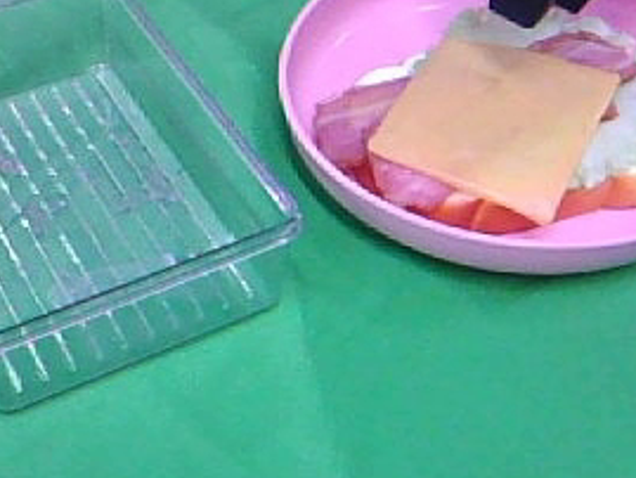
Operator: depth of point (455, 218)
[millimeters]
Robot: 487 millimeters
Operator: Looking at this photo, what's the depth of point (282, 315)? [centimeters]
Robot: 46.4 centimeters
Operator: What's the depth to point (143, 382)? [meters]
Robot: 0.437 meters
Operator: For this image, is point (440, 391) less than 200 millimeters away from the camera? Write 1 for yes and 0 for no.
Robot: 0
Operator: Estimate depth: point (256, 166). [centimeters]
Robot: 45.1 centimeters
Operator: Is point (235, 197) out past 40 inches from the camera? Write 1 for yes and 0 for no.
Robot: 0
